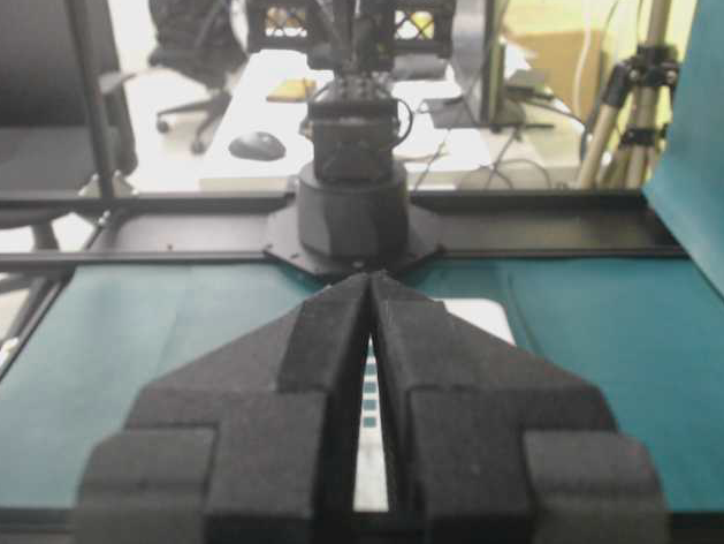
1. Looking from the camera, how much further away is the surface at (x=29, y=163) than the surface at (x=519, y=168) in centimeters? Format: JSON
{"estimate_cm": 59.6}
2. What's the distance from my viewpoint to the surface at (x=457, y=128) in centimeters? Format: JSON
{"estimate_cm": 131.9}
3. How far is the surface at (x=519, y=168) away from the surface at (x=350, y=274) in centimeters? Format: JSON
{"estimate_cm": 51.2}
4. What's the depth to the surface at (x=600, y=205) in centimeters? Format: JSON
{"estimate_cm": 94.1}
